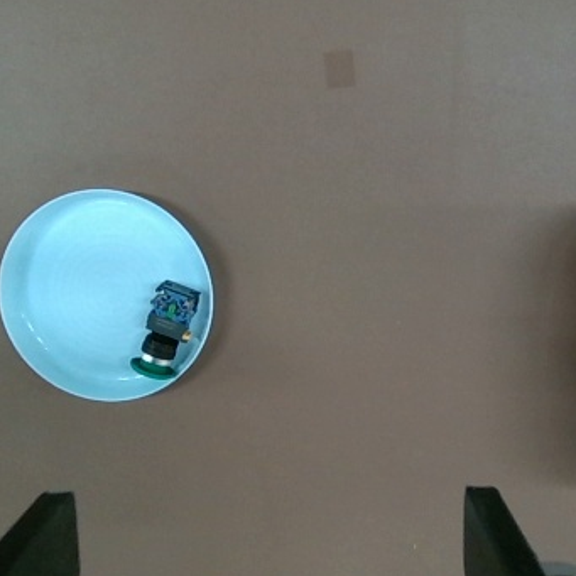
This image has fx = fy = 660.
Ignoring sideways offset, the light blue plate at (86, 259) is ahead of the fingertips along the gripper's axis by 40.5cm.
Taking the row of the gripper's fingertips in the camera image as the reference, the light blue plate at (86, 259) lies above it.
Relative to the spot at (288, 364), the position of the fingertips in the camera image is lower.
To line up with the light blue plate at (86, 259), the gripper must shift left.
